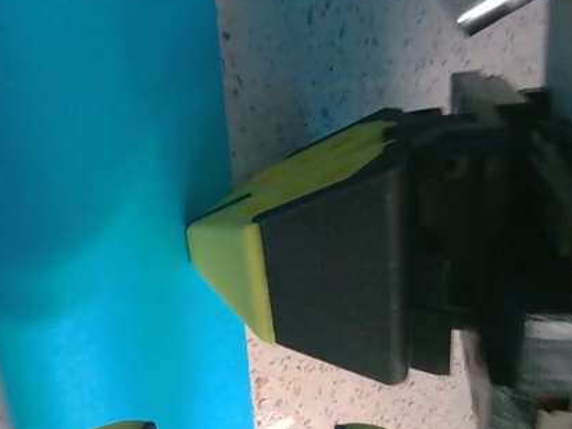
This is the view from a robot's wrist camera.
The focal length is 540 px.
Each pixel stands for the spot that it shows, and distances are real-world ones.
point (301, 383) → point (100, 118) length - 132 millimeters
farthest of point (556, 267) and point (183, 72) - point (183, 72)
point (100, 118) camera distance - 134 millimeters
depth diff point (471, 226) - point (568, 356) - 24 millimeters
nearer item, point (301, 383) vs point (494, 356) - point (494, 356)
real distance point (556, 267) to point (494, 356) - 23 millimeters
